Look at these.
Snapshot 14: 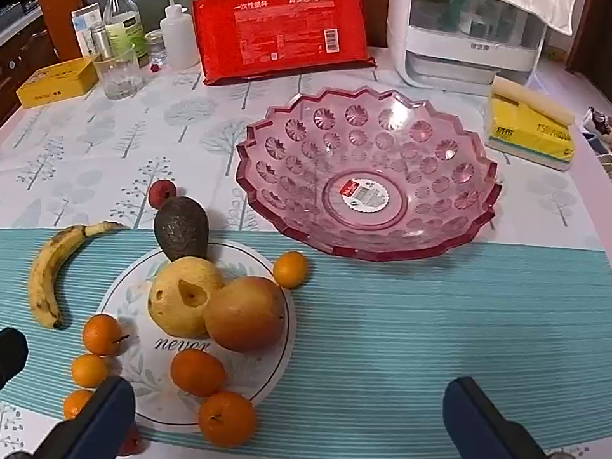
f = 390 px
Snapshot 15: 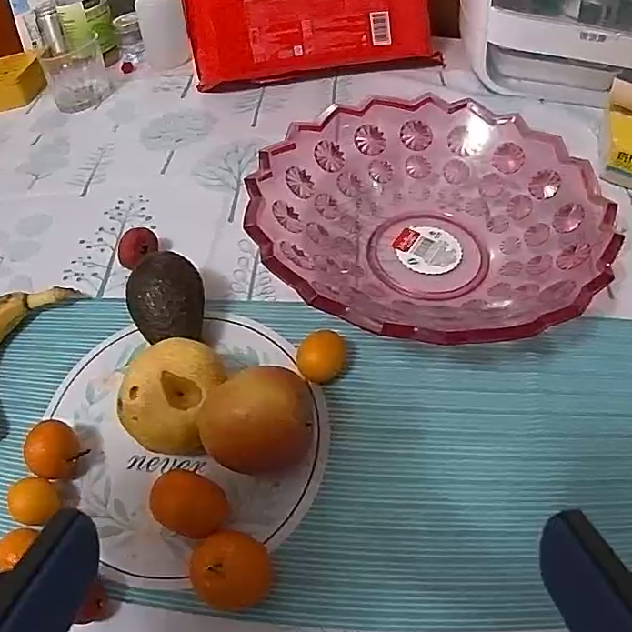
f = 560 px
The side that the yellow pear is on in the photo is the left.
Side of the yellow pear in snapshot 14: left.
